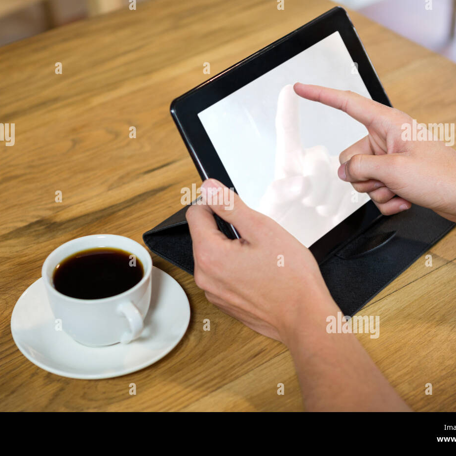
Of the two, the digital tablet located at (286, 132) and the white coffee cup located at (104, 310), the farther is the digital tablet.
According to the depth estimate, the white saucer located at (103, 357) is 71.5 centimetres from the camera.
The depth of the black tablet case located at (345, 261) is 81.0 centimetres.
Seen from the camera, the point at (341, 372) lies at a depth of 67.9 centimetres.
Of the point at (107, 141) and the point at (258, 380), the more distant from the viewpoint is the point at (107, 141).
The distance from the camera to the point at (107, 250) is 74.9 centimetres.
